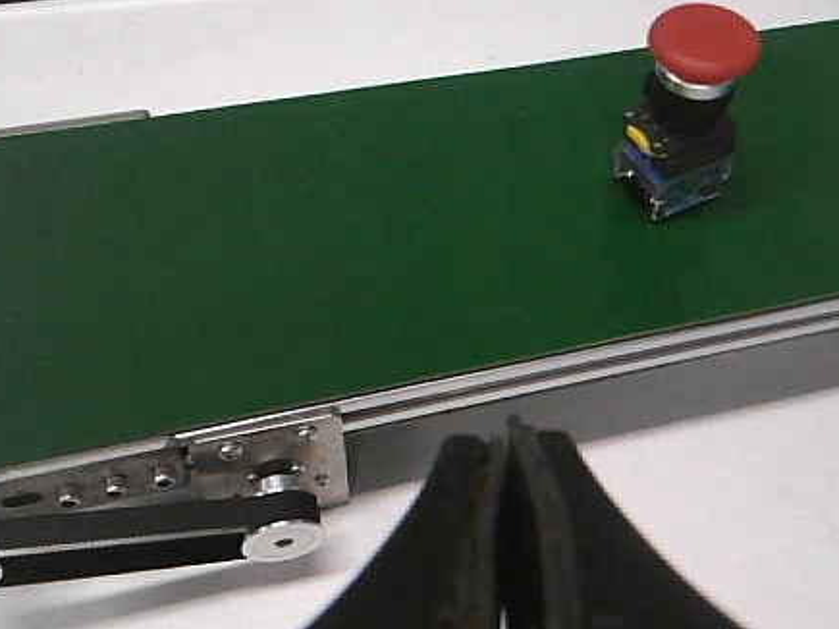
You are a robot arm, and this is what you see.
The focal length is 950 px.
the red button est. width	4 cm
the red button camera depth	31 cm
